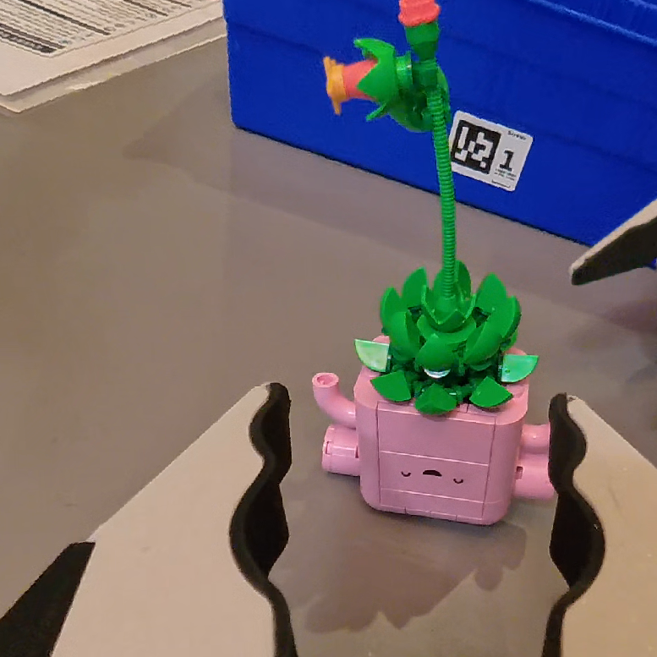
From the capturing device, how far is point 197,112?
0.411 metres

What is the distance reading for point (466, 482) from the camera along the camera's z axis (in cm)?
18.9

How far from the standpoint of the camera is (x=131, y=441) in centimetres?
22.4

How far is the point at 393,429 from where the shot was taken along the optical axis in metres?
0.184

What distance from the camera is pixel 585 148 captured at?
0.342 meters
